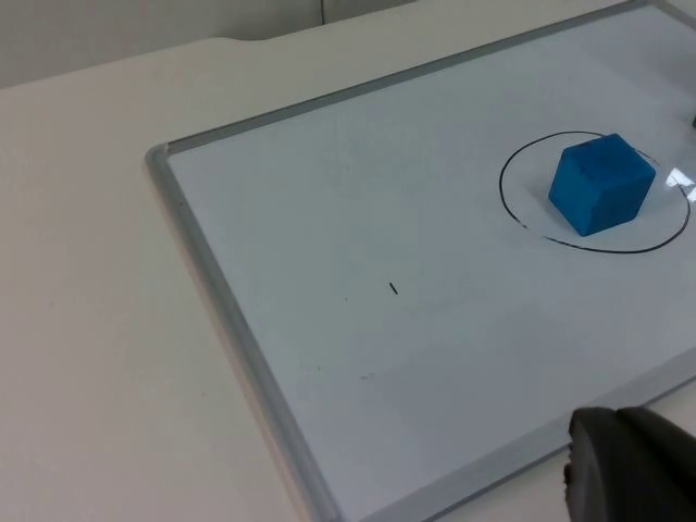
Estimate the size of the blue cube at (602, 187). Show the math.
Physical size ~ 7.7 cm
Edges: (564, 149), (633, 217)
Size in the image = sqrt((633 - 564)**2 + (217 - 149)**2) = 97 px
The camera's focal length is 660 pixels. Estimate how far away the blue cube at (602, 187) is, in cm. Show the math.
Distance from the camera = focal length * physical size / size in the image = 660 * 7.7 / 97 = 52.4 cm
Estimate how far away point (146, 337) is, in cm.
46.4
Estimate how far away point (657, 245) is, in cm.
50.9
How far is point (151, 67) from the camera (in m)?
0.686
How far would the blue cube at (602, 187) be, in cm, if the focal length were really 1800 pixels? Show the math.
Distance from the camera = focal length * physical size / size in the image = 1800 * 7.7 / 97 = 142.9 cm
